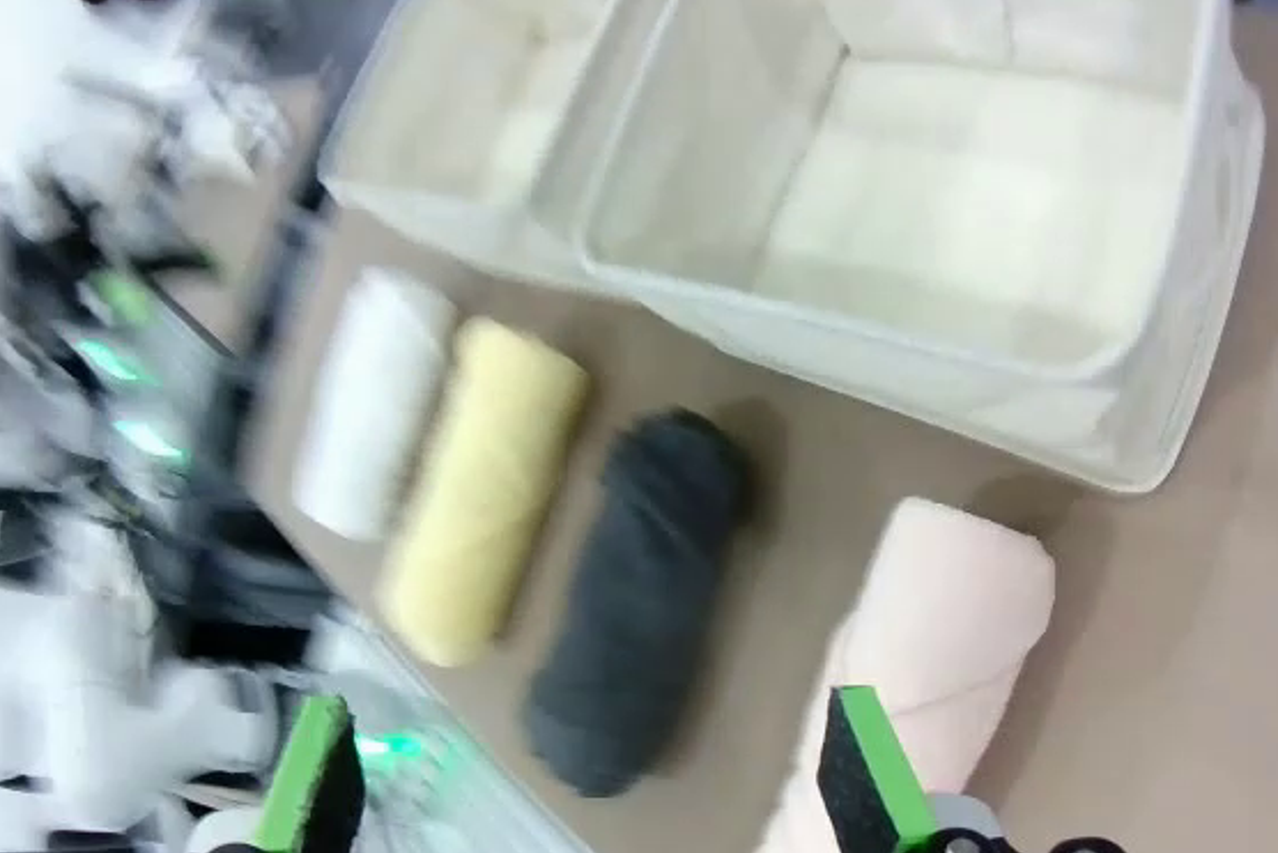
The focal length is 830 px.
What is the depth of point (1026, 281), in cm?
36.1
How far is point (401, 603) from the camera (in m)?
0.560
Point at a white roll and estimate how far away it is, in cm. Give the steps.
Pixel: (382, 371)
Edges: (329, 528), (415, 280)
Span in pixels = sqrt((415 - 329)^2 + (528 - 280)^2) = 262 px
True span ≈ 21.8 cm
Distance from the camera = focal length * true span / span in pixels = 830 * 21.8 / 262 = 69.1 cm
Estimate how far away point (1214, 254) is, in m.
0.268
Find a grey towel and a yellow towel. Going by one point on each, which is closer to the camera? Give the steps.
Grey towel: pixel (612, 686), depth ≈ 42.5 cm
Yellow towel: pixel (516, 394), depth ≈ 52.8 cm
Compare the depths: 42.5 < 52.8
Answer: grey towel
